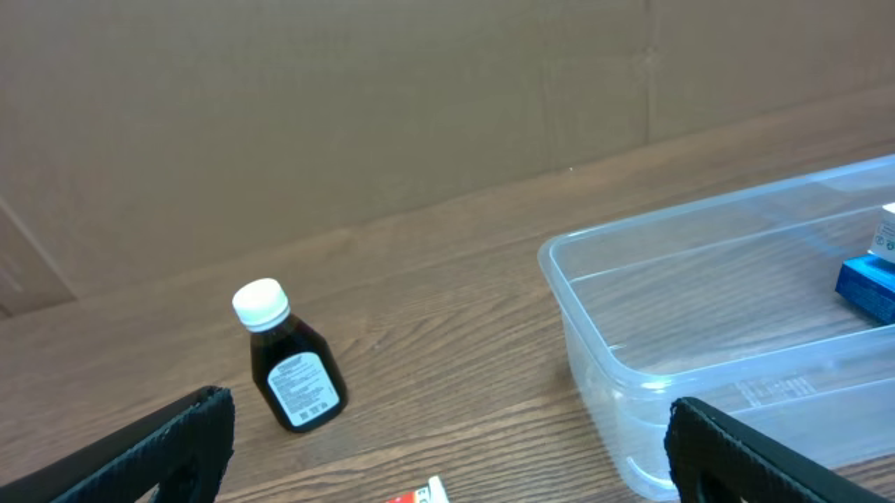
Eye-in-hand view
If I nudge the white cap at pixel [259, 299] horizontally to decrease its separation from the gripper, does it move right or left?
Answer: right
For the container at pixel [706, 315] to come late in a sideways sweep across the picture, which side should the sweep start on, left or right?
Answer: left
